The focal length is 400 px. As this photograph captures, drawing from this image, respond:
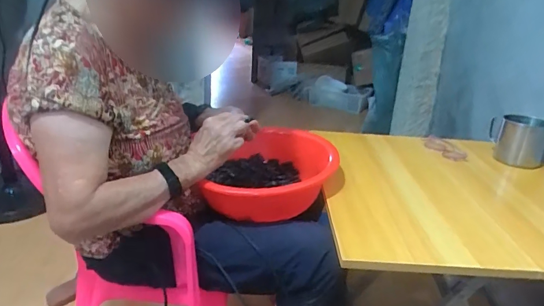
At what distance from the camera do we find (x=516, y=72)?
127.2 cm

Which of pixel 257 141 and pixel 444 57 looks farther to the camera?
pixel 444 57

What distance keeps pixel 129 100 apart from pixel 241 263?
14.21 inches

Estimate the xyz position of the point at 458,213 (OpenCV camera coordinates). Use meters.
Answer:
(0.514, 0.166, 1.112)

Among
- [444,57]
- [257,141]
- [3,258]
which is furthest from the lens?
[444,57]

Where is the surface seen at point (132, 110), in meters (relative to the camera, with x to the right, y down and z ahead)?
(-0.253, -0.077, 0.726)

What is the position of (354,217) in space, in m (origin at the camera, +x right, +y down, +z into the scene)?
(0.248, 0.196, 1.218)

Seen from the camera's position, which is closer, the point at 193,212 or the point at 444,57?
the point at 193,212

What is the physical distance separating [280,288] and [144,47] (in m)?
0.574

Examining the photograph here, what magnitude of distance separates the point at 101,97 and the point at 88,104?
0.029 meters

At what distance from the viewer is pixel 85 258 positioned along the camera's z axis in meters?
0.779

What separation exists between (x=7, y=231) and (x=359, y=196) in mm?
1263

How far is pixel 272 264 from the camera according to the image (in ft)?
2.349

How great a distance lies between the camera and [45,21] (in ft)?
2.125

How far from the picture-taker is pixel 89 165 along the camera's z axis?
63.0 centimetres

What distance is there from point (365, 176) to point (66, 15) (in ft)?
2.781

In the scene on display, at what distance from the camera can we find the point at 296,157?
967mm

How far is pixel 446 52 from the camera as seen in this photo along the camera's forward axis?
1660 millimetres

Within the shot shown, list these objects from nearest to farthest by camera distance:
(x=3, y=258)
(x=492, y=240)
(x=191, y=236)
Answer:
(x=191, y=236), (x=492, y=240), (x=3, y=258)

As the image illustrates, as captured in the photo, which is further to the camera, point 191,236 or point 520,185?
point 520,185

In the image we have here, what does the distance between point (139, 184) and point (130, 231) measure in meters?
0.118

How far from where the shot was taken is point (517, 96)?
4.108ft

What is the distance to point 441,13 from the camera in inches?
63.04
